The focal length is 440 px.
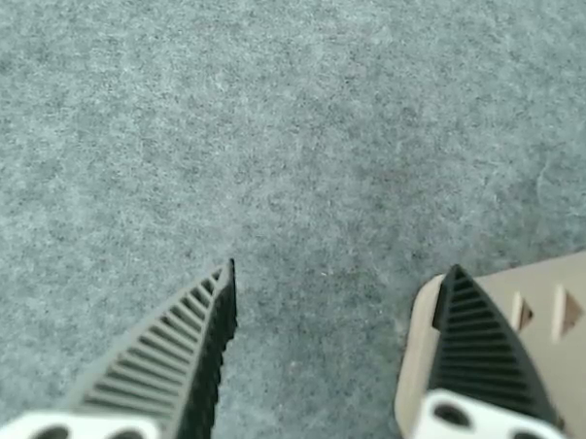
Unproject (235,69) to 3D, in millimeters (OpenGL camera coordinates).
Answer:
(-25, 66, -194)

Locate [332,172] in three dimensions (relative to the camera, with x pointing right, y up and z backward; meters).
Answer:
(0.018, 0.021, -0.202)

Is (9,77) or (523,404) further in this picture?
(9,77)

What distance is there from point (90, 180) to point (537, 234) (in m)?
0.20

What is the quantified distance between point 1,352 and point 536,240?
0.776 ft

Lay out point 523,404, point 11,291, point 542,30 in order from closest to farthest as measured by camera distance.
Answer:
point 523,404, point 11,291, point 542,30

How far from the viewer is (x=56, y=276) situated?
169 mm

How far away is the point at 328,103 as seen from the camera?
208mm

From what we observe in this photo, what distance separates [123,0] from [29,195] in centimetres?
9.2

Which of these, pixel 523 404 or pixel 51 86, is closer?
pixel 523 404

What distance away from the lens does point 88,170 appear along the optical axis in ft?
0.57

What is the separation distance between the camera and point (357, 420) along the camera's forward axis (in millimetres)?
187

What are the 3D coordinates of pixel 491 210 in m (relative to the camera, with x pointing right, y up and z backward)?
(0.094, 0.004, -0.215)

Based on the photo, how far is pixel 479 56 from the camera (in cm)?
22.8

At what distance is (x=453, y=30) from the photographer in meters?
0.23

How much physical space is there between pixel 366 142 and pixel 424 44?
0.203 ft

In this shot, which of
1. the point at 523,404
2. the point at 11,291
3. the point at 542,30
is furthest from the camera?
the point at 542,30

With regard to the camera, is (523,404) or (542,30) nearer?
(523,404)

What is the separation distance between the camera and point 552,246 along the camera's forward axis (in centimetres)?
21.9

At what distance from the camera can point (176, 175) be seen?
17.9 cm

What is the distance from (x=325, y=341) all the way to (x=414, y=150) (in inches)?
3.88

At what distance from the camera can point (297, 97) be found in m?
0.20

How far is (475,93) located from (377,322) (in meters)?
0.12
